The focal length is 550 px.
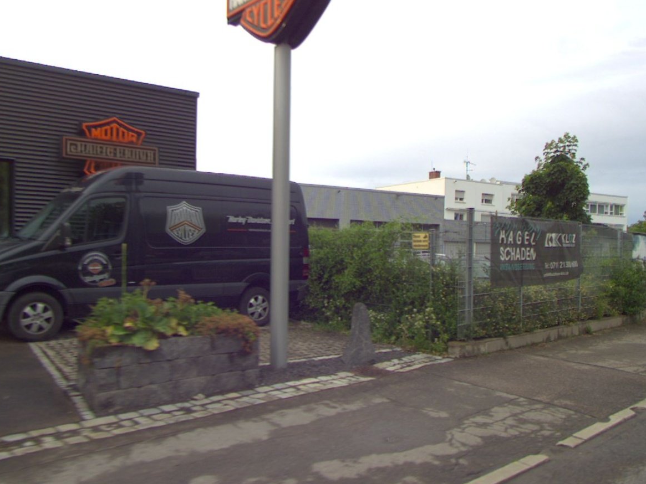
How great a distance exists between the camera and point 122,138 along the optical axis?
1011 centimetres

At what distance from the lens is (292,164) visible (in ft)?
22.2

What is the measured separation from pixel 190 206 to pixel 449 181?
191ft

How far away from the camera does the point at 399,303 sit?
9.22m

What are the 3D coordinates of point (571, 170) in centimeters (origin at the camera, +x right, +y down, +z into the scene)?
(704, -194, 1626)

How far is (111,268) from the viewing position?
26.3 ft

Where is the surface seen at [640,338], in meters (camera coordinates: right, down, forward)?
(5.87, 1.74, 10.60)

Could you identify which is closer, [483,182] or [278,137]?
[278,137]

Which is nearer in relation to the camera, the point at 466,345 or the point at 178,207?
the point at 466,345

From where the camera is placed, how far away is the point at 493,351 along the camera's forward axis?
27.2ft

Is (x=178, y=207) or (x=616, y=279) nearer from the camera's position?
(x=178, y=207)

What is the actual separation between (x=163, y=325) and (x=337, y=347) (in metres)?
3.42

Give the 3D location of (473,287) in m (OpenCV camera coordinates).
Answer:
(2.20, 0.65, 8.23)

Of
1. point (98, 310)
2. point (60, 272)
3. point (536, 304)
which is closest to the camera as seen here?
point (98, 310)

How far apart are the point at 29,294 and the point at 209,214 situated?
2.99m

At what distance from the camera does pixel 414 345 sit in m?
8.20

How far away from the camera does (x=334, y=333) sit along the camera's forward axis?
30.6ft

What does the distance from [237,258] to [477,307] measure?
3.95m

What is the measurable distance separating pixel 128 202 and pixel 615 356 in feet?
25.5

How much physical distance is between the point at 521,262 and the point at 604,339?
8.28 ft

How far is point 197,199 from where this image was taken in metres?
8.95

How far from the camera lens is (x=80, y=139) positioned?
380 inches

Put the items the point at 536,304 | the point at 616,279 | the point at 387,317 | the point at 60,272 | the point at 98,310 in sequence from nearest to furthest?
the point at 98,310 < the point at 60,272 < the point at 387,317 < the point at 536,304 < the point at 616,279
